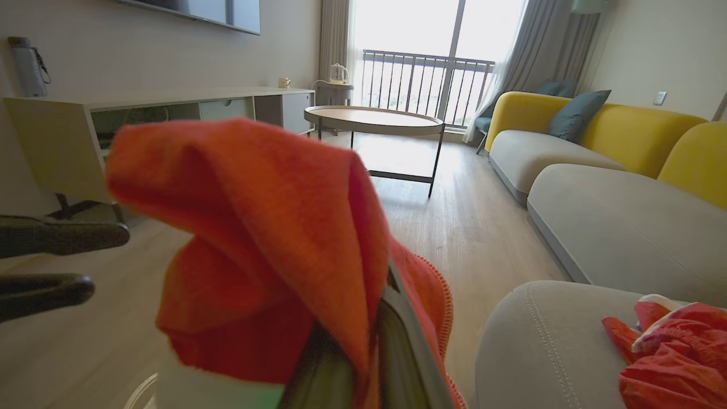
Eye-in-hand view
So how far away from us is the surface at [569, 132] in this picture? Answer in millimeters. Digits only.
2179
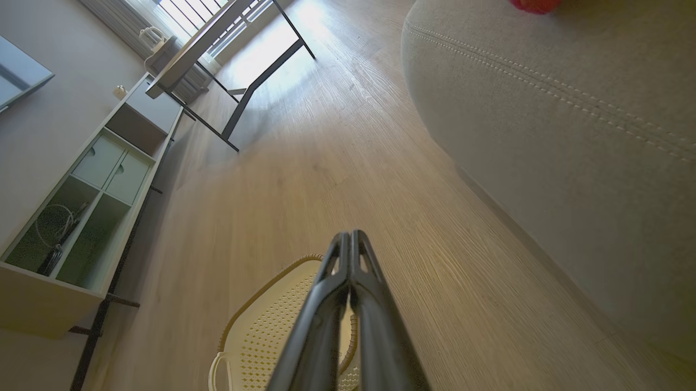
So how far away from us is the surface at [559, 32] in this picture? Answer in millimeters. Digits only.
209
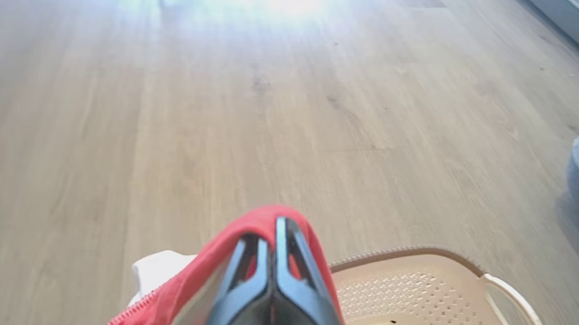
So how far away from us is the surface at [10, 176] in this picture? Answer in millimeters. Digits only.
725
